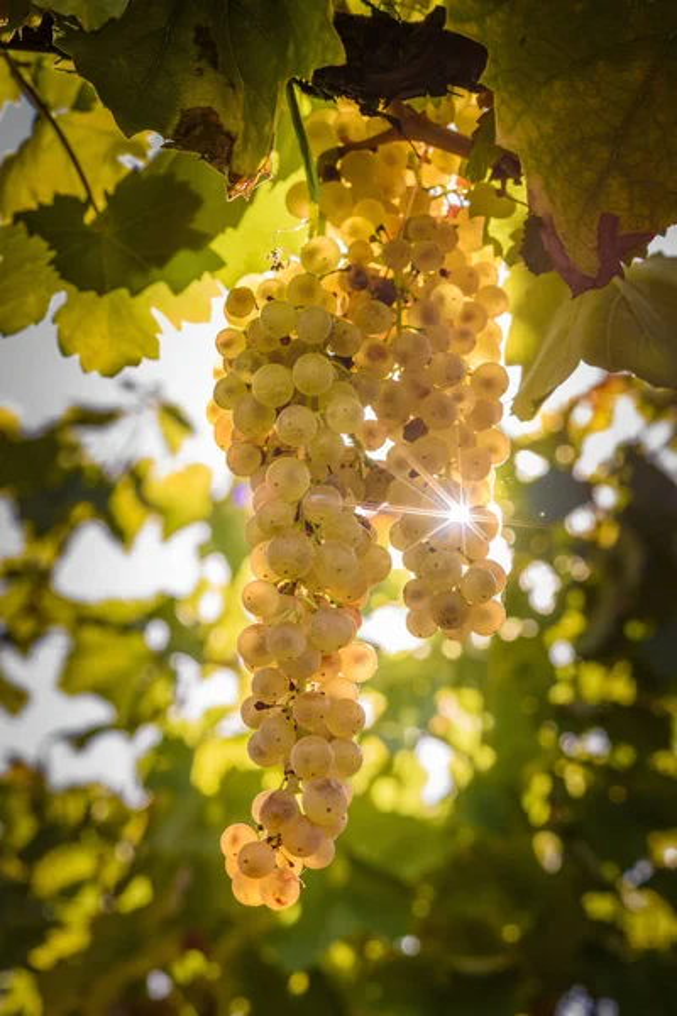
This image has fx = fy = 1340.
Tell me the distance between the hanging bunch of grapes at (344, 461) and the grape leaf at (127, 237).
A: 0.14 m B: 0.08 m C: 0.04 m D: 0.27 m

A

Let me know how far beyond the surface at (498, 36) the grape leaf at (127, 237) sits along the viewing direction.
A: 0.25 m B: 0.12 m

B

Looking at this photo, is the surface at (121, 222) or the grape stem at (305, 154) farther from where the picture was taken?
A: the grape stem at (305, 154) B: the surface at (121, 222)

B

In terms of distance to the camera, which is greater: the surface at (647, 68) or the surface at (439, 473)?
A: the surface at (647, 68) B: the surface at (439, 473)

B

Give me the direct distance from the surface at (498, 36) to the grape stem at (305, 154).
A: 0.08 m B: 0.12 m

A

